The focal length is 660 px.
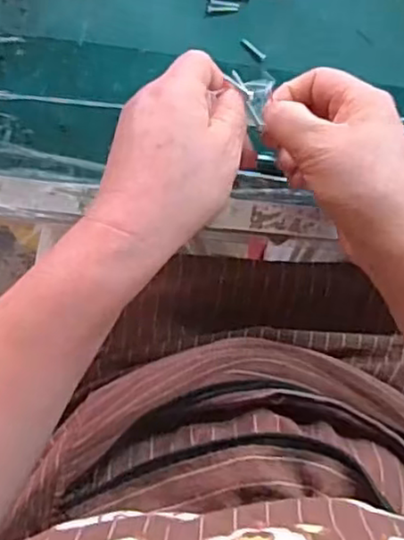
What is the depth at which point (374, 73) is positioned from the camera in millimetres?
438

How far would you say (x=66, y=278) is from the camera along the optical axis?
30.0 centimetres

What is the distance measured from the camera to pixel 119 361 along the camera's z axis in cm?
47.5

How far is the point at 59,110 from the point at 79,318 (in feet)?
0.61

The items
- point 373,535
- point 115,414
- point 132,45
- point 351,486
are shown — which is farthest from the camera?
point 132,45

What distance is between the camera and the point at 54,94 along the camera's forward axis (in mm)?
429

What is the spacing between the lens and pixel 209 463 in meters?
0.31

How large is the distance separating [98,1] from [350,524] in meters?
0.35

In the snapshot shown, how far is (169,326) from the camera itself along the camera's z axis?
492 millimetres

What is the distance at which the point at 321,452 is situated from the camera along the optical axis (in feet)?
1.03

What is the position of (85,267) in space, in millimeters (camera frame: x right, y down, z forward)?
(-54, -2, 302)

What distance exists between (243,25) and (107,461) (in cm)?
29.0

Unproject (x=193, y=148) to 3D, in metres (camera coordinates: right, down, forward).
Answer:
(-0.004, -0.060, 0.321)

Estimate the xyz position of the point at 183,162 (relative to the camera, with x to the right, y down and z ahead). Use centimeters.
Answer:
(-0.9, -5.3, 31.7)

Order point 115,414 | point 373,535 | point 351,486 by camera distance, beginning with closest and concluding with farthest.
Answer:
point 373,535, point 351,486, point 115,414

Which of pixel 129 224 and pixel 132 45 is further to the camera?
pixel 132 45

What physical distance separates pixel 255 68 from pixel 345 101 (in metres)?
0.10

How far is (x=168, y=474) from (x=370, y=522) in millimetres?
106

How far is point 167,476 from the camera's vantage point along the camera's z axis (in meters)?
0.32

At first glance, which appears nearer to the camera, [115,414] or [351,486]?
[351,486]

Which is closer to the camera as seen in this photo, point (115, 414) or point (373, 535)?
point (373, 535)

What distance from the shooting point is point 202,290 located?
0.49 metres

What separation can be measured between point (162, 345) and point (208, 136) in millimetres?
199
